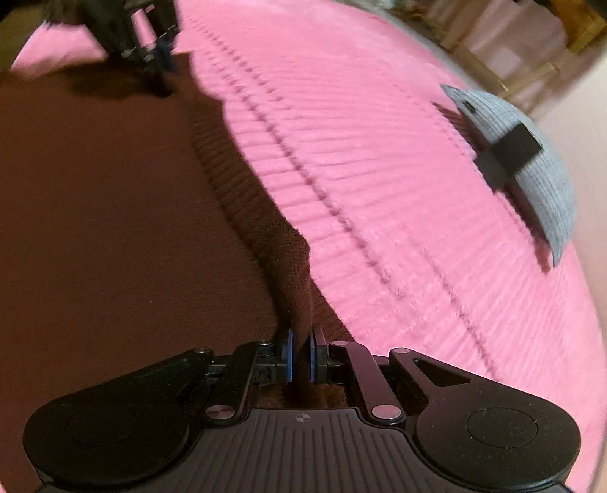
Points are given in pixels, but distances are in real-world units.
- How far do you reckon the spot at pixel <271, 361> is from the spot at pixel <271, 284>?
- Best guess: 0.068 metres.
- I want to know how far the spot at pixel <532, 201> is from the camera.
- It's roughly 0.402 metres from the lens.
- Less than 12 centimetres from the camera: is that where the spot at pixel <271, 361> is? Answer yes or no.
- yes
